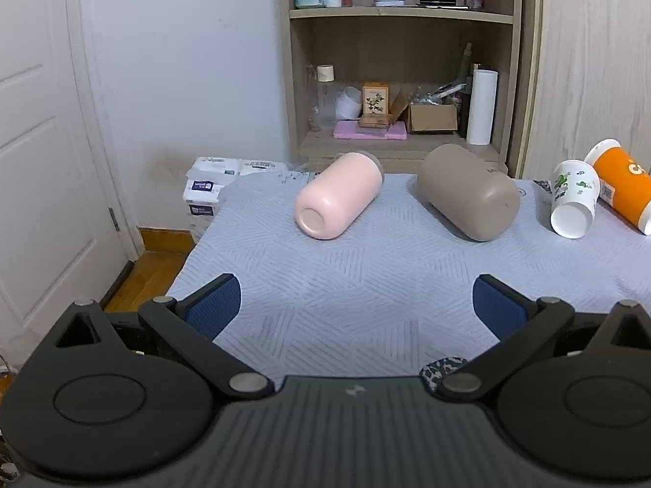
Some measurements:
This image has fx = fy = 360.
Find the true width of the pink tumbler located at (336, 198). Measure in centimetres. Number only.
5.7

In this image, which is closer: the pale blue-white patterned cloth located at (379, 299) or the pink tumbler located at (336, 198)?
pale blue-white patterned cloth

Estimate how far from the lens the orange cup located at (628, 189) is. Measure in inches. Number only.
14.4

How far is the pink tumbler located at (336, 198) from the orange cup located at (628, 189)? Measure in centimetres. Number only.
36.9

